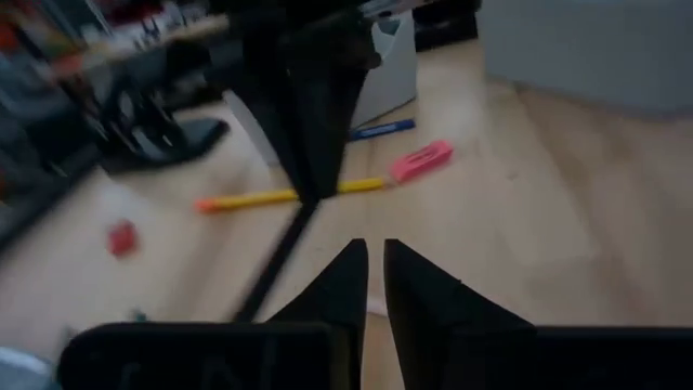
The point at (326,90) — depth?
7 inches.
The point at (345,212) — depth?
11 inches.
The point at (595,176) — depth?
9 inches.
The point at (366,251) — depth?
4 inches.
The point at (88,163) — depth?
19 inches.
